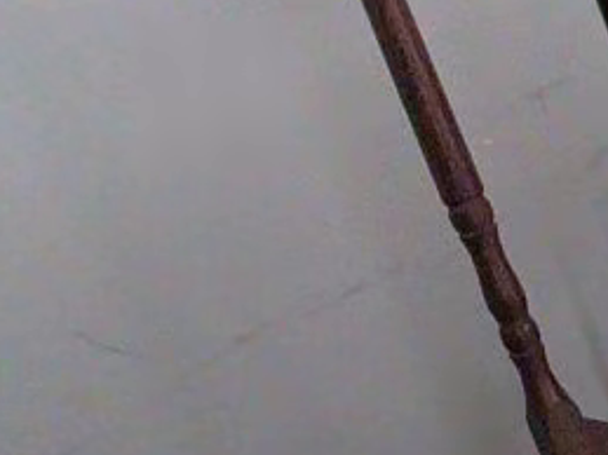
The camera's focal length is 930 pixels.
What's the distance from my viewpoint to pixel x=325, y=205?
I'd estimate 0.382 m.
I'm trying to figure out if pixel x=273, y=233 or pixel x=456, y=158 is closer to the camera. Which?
The nearer one is pixel x=456, y=158.
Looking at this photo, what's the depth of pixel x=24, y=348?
Roughly 0.368 m.
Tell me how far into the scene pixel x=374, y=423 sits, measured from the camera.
Roughly 0.402 m.
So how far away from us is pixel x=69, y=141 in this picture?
0.359 m from the camera.
